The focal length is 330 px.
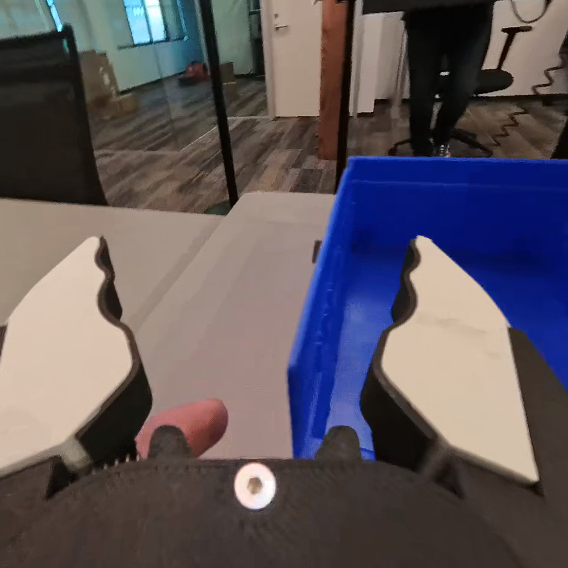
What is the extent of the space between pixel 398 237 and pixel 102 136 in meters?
4.269

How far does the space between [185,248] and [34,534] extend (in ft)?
1.558

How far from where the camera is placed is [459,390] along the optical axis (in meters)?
0.072

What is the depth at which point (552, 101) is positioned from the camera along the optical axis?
355.1cm

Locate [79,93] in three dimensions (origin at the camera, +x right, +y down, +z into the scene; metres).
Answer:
(-0.495, -0.462, 0.723)

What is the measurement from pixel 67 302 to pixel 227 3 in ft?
18.155

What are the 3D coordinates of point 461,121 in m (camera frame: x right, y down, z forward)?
(1.705, -1.593, 3.245)

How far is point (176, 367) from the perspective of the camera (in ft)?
0.906

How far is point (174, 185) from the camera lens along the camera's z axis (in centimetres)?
236.1

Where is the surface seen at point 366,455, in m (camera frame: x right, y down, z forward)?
(0.050, 0.105, 0.222)

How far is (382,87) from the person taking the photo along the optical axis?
12.066ft

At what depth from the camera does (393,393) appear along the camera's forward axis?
70 mm

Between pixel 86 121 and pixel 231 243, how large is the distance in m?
0.638

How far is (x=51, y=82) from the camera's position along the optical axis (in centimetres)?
72.5

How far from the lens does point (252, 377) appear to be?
26.8 cm

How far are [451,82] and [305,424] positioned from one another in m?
2.220

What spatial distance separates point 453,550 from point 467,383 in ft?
0.108

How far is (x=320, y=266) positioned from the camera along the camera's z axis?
0.681ft
